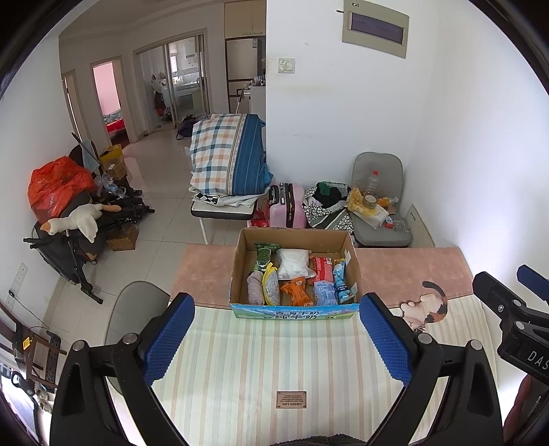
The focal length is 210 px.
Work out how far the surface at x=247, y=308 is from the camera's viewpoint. 48 centimeters
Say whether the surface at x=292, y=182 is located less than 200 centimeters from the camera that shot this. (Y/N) Y
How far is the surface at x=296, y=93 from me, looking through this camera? 98 centimeters
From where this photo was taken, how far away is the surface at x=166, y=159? 277 centimeters
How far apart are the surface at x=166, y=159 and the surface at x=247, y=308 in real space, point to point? 309 centimeters
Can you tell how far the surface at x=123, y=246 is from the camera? 156 centimeters
